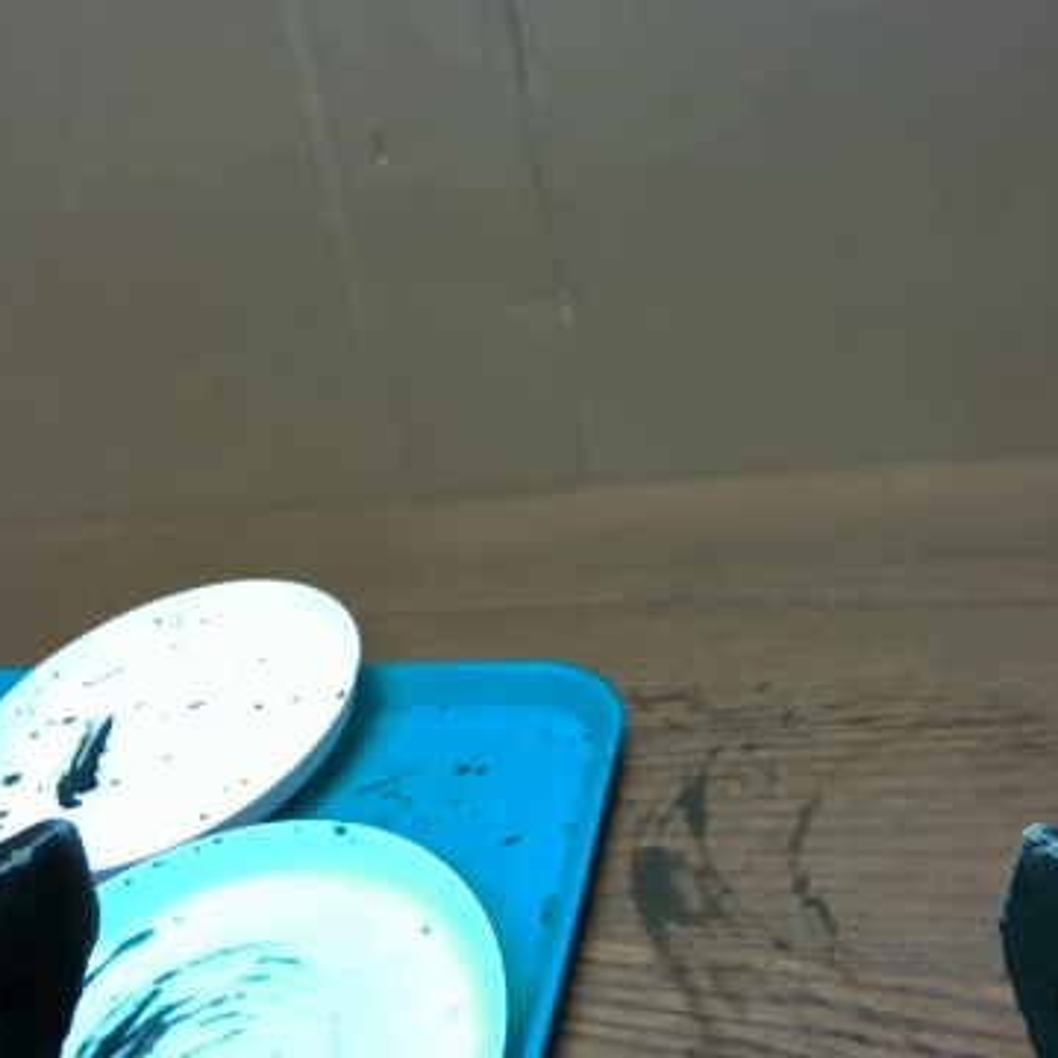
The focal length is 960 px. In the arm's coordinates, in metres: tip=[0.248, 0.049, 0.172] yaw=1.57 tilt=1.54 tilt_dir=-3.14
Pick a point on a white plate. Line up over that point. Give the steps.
White plate: at (157, 736)
Where the gripper would land: below the image
Gap right in the image ≈ -0.211 m
Gap up in the image ≈ 0.279 m
Image right, in the arm's axes = (cos(yaw), sin(yaw)) = (cos(1.57), sin(1.57)) = (0.001, 1.000)
Image up, in the arm's axes = (-sin(yaw), cos(yaw)) = (-1.000, 0.001)
Move = gap right × image right + gap up × image up = -0.211 × (0.001, 1.000) + 0.279 × (-1.000, 0.001) = (-0.279, -0.211) m
Target = tip + move = (0.248, 0.049) + (-0.279, -0.211) = (-0.031, -0.162) m
Length of the move = √((-0.279)² + (-0.211)²) = 0.350 m
Lined up to begin with (within 0.02 m)? 0.350 ≥ 0.02, so no
